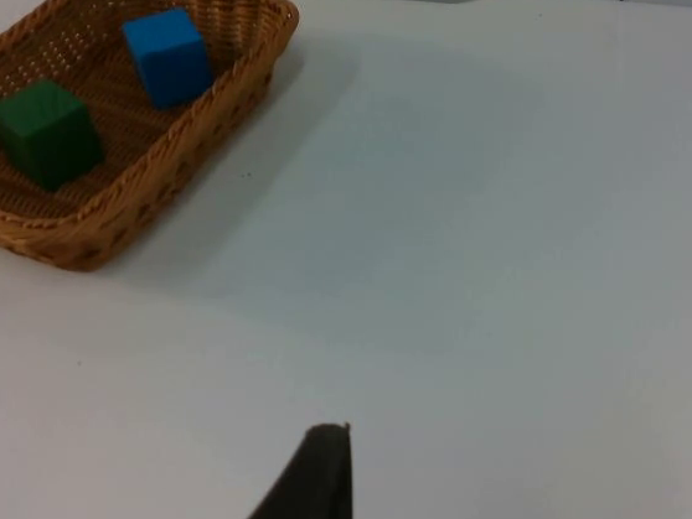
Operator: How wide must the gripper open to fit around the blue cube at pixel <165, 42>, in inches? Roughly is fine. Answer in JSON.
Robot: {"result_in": 2}
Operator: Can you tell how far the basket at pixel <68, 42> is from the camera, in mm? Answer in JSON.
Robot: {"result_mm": 612}
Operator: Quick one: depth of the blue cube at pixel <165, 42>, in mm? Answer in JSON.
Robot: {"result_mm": 566}
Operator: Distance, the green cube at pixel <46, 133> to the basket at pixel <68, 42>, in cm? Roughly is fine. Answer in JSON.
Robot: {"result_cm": 14}
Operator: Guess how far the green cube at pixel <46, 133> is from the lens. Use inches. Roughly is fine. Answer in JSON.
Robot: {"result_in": 20}
